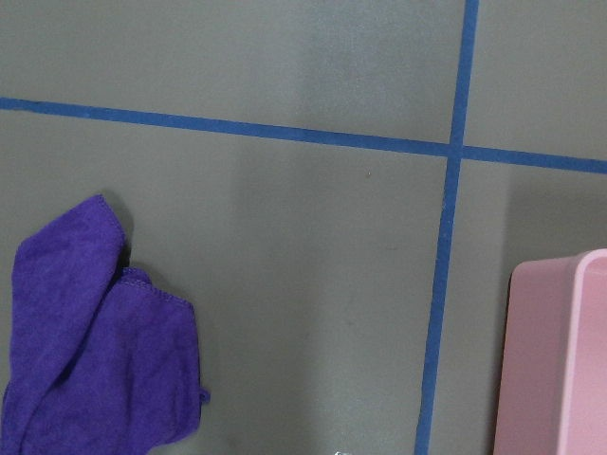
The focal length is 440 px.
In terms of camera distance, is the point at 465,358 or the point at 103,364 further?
the point at 465,358

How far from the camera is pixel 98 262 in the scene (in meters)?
0.308

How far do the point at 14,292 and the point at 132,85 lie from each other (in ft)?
0.592

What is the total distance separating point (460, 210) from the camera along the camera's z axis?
0.328 m

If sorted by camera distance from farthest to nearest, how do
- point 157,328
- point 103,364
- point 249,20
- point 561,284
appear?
point 249,20, point 157,328, point 103,364, point 561,284

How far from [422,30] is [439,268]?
0.181 m

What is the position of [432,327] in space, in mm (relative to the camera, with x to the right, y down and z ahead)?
(95, 75, 326)

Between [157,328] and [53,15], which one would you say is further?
[53,15]

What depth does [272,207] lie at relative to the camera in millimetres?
337

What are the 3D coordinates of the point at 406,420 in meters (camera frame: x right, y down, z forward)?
(0.075, 0.144, 0.324)

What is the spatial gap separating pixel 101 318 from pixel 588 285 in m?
0.345

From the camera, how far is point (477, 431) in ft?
1.053

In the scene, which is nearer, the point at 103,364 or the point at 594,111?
the point at 103,364

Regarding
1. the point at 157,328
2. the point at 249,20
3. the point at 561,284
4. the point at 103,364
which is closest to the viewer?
the point at 561,284

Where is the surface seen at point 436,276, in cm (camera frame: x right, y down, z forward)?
(9.8, 3.7, 32.7)

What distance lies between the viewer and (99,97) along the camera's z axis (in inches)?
13.72

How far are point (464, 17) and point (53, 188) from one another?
0.346 metres

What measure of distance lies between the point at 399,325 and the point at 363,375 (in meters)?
0.046

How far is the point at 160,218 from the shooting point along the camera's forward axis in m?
0.342

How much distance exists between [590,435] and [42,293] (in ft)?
1.342

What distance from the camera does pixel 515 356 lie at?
29.5cm

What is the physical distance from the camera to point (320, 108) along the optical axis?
0.337m

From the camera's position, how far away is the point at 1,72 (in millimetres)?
354
